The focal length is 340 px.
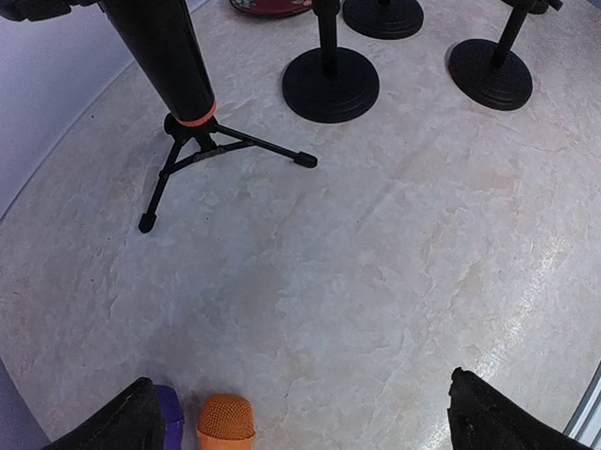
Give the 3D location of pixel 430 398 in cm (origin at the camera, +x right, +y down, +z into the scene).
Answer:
(11.3, 15.1, 25.7)

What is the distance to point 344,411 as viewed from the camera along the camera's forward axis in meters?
0.263

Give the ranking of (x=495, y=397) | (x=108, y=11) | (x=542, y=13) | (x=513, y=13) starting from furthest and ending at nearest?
(x=542, y=13)
(x=513, y=13)
(x=108, y=11)
(x=495, y=397)

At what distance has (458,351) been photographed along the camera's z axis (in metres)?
0.267

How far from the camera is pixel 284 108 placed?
36.8 centimetres

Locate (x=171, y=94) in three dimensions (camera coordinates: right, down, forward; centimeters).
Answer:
(-7.7, -7.8, 18.6)

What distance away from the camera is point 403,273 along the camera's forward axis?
296 millimetres

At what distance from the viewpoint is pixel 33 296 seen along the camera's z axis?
331 mm

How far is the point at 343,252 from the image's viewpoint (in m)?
0.309

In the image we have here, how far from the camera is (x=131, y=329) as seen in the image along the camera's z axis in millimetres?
306

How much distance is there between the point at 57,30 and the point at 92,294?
1.124 feet

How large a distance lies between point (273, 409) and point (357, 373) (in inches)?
3.13

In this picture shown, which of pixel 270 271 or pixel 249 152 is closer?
pixel 270 271

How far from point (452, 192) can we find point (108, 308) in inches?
14.60

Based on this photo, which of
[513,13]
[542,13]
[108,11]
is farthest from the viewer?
[542,13]

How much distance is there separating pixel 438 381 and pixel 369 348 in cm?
7.0

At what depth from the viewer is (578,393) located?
23.3cm

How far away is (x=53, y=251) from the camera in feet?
1.137

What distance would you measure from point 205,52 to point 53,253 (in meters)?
0.326

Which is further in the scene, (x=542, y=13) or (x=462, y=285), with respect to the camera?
(x=542, y=13)

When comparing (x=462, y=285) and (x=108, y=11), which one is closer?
(x=108, y=11)

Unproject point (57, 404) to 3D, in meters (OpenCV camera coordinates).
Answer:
(-0.277, 0.204, 0.285)

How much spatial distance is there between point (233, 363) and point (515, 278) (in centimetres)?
27.4
